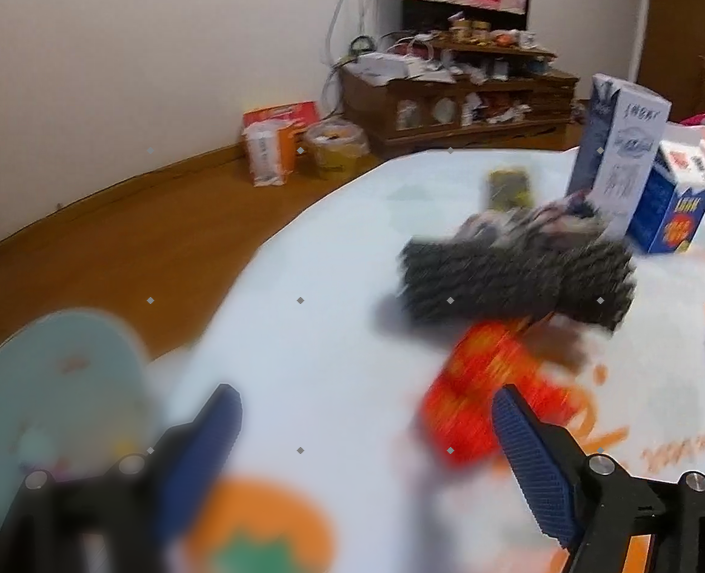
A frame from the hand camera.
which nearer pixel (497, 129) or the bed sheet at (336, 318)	bed sheet at (336, 318)
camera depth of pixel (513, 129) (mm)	1893
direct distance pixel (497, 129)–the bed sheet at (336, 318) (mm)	2019
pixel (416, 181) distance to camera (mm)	310
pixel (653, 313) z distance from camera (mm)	202
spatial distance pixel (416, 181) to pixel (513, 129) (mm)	1987
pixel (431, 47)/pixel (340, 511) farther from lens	pixel (431, 47)
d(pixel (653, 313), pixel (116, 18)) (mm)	1972
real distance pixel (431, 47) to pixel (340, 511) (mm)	1864
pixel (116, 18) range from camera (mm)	1087
